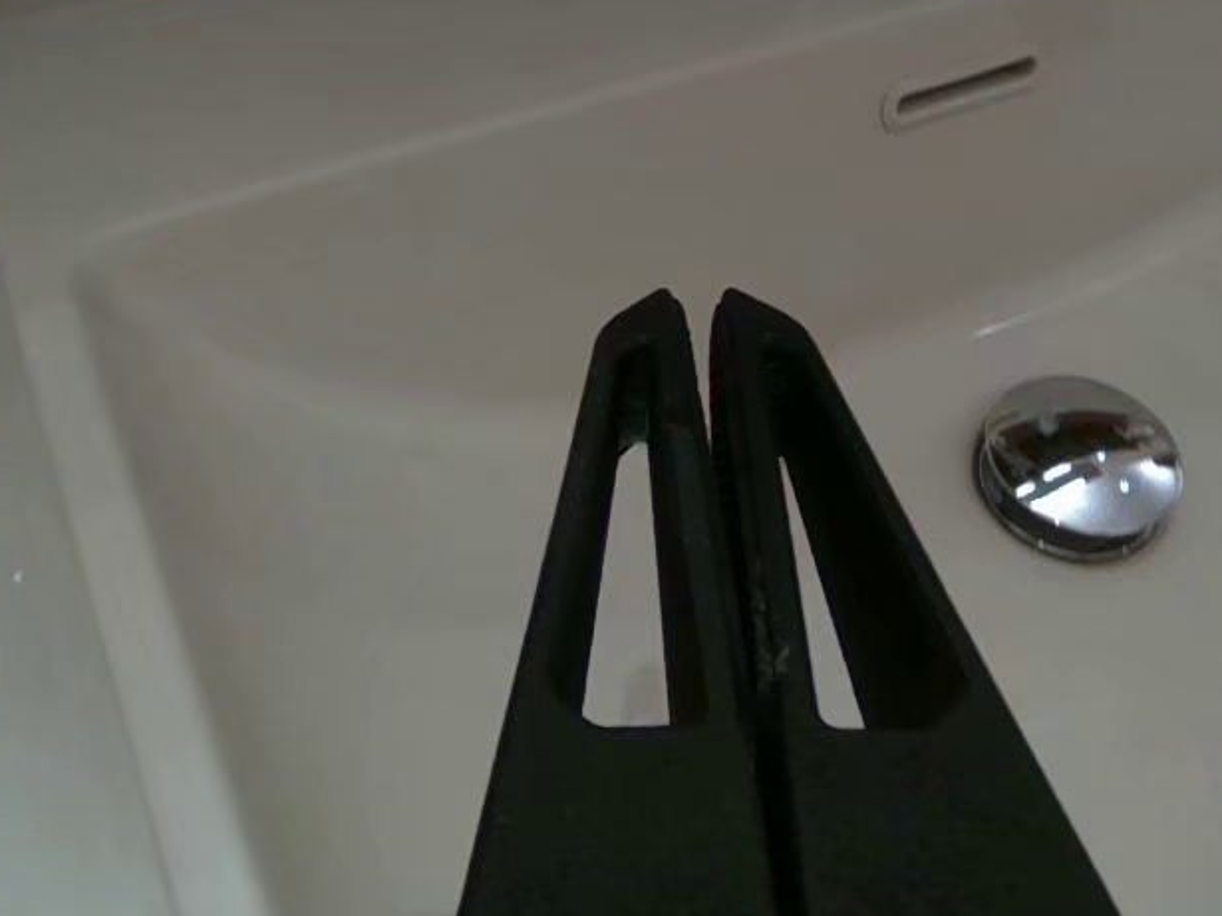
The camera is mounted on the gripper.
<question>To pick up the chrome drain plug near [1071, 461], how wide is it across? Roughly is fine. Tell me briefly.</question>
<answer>0.07 metres wide.</answer>
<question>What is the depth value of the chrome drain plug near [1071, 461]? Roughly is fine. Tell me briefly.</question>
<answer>Maybe 0.43 metres.</answer>
